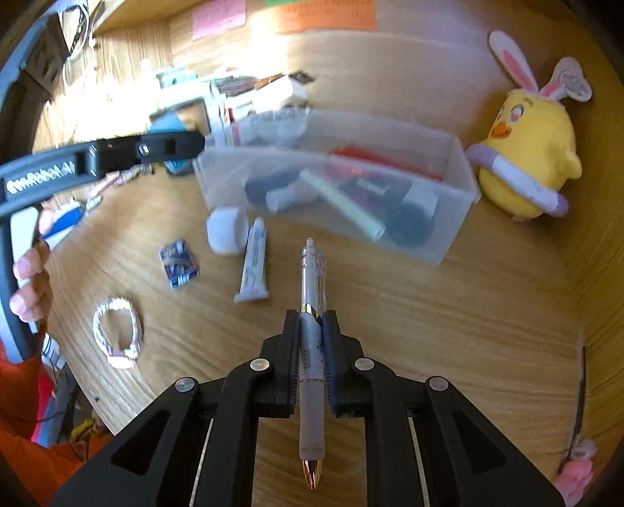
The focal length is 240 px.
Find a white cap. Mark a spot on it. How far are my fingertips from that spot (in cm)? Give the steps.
Where the fingertips would meet: pixel (309, 325), depth ≈ 12.9 cm
White cap: pixel (226, 230), depth ≈ 17.6 cm
Ahead = object depth − fingertip depth = 17.6 − 12.9 = 4.7 cm
Right of the fingertips ≈ -6.3 cm
Down from the fingertips ≈ -5.8 cm
Total distance = √(ahead² + right² + down²) = √(4.7² + (-6.3)² + (-5.8)²) = 9.8 cm
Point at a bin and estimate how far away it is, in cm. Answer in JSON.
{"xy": [460, 183], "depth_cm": 16.5}
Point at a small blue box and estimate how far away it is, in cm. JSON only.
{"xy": [179, 263], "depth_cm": 18.8}
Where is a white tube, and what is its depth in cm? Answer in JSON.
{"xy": [254, 261], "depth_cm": 18.1}
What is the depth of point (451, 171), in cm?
21.1
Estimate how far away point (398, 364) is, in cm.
13.1
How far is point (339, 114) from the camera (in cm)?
26.6
